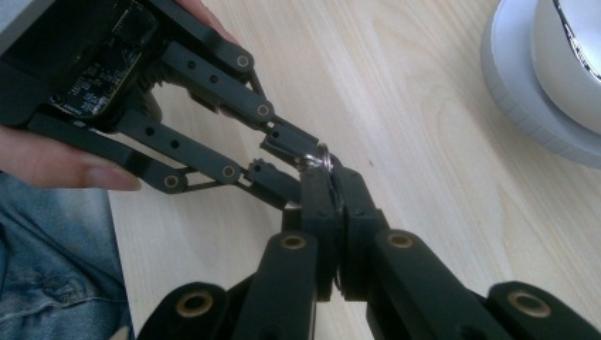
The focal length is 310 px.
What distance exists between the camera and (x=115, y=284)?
0.283 metres

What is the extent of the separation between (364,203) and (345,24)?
20.0cm

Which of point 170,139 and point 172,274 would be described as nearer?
point 170,139

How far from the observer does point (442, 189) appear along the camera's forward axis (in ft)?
0.663

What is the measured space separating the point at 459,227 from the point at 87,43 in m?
0.214

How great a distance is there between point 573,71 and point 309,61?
15.7 cm

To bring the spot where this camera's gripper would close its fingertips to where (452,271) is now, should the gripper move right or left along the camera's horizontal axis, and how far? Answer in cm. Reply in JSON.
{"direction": "right", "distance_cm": 8.5}

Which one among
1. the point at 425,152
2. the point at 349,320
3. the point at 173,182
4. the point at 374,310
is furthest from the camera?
the point at 425,152

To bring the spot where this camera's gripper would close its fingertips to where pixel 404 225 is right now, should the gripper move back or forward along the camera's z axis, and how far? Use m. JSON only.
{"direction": "forward", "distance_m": 0.086}

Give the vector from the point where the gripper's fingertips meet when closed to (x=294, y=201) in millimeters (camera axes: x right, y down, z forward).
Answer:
(-11, 7, 20)

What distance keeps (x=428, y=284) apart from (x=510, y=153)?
19.0 centimetres

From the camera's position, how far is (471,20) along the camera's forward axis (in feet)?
0.760

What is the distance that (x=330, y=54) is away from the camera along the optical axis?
9.28 inches

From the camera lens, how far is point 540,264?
18.5 centimetres

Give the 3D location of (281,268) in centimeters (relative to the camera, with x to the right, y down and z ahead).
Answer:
(-0.4, 2.0, 6.2)

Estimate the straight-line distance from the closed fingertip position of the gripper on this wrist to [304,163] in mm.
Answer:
21

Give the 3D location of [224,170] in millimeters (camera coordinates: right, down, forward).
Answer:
(-32, 0, 132)

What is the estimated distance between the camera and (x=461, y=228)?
0.195 m

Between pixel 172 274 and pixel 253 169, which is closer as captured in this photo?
pixel 253 169

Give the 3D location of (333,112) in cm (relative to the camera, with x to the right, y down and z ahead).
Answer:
(2.4, -4.1, 22.3)

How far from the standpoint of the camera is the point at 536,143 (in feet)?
0.668

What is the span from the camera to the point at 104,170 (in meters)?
0.117

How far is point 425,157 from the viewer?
20.8 centimetres

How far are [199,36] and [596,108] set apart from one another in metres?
0.194

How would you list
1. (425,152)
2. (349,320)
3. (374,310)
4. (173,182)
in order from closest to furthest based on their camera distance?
(374,310) → (173,182) → (349,320) → (425,152)

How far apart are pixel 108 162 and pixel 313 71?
16.0 centimetres

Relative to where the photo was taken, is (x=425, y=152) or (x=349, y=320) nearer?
(x=349, y=320)
